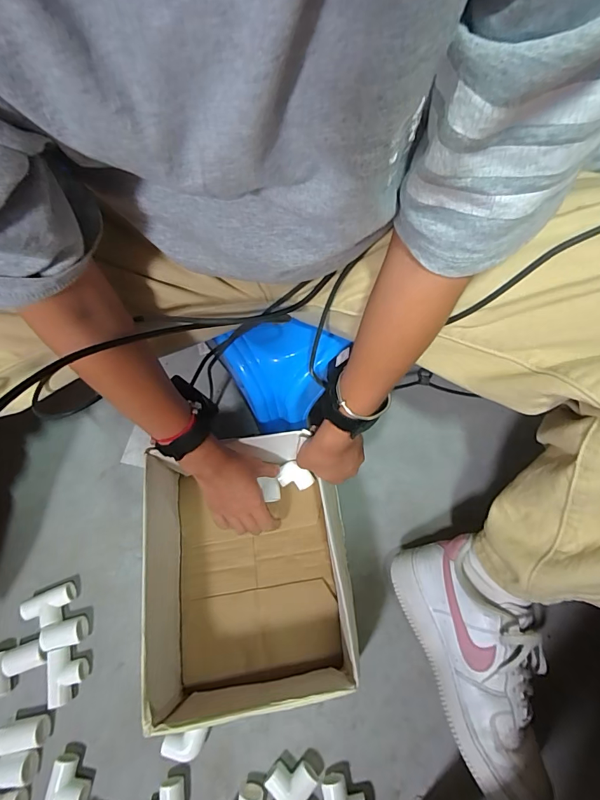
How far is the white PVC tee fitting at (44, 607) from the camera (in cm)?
54.5
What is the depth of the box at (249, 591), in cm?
50.9
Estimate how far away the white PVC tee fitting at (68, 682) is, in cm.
51.6
